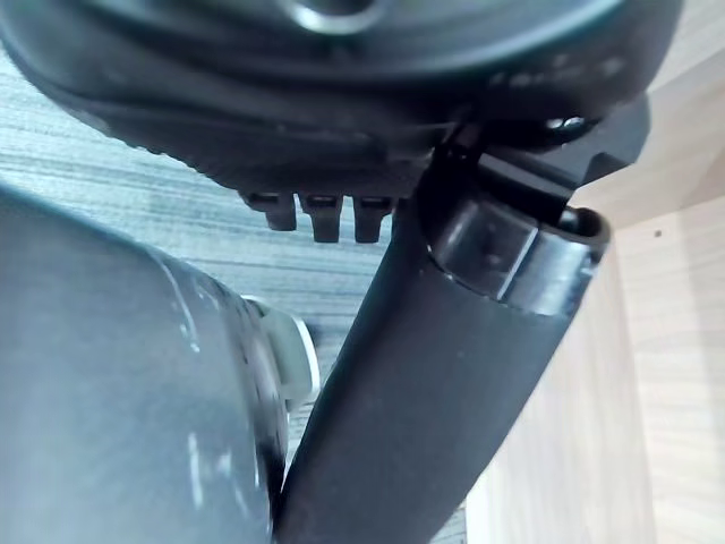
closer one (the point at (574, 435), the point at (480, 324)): point at (480, 324)
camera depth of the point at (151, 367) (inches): 3
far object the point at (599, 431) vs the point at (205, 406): point at (599, 431)
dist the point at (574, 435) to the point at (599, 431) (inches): 2
